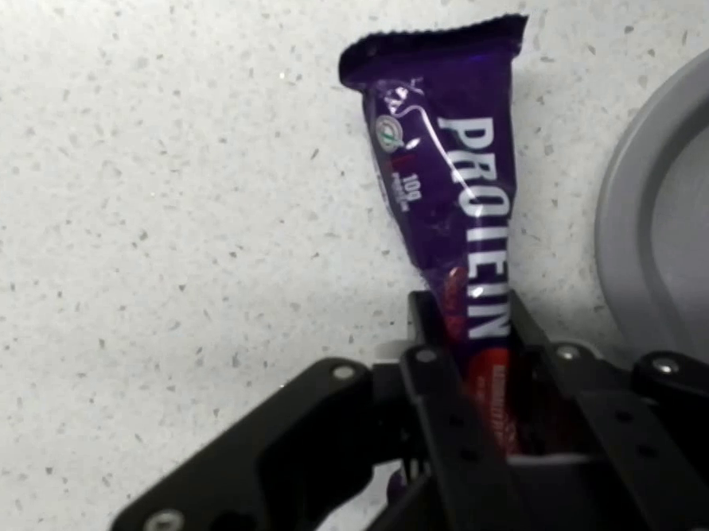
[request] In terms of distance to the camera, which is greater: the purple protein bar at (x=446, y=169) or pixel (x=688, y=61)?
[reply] pixel (x=688, y=61)
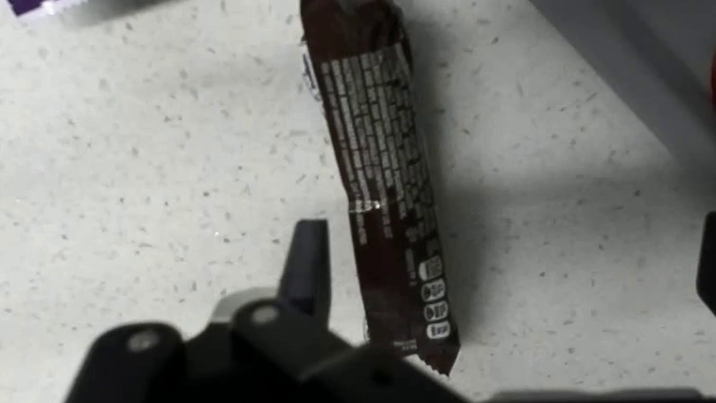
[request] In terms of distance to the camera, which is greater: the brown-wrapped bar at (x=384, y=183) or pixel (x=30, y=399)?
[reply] pixel (x=30, y=399)
